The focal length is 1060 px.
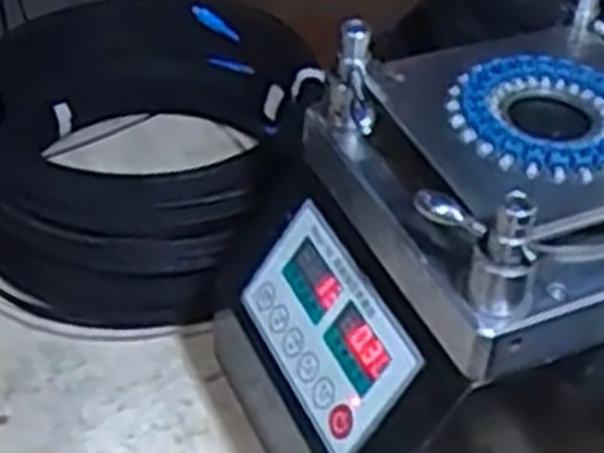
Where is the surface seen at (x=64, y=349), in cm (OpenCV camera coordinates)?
(-18.1, 9.4, 83.1)

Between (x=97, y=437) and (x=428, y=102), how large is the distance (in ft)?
1.120

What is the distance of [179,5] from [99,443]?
0.417m

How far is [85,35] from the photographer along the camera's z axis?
0.966 metres

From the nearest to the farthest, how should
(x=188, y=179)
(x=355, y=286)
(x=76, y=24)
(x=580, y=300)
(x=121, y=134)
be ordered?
(x=580, y=300)
(x=355, y=286)
(x=188, y=179)
(x=76, y=24)
(x=121, y=134)

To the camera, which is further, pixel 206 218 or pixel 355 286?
pixel 206 218

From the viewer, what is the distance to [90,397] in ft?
2.618

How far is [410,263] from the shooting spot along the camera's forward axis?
1.913 feet

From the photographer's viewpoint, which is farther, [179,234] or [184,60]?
[184,60]

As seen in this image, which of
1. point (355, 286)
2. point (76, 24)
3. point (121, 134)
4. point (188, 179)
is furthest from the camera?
point (121, 134)

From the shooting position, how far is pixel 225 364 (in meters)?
0.821

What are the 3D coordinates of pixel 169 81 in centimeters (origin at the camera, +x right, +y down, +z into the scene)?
(-12.7, -13.9, 102.2)

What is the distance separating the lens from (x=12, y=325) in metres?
0.847

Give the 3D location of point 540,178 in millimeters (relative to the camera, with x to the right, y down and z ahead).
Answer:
(132, -27, 581)

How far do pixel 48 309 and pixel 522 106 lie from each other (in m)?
0.415

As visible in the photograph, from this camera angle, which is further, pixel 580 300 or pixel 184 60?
pixel 184 60

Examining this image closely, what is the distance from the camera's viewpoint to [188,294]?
0.840 metres

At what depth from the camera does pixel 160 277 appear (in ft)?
2.708

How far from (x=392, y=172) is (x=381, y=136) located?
0.092ft

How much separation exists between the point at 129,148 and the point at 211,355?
0.312 meters

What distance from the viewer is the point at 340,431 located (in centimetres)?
62.7

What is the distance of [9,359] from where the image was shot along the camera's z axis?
823 millimetres

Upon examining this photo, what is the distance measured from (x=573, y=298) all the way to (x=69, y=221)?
1.282ft
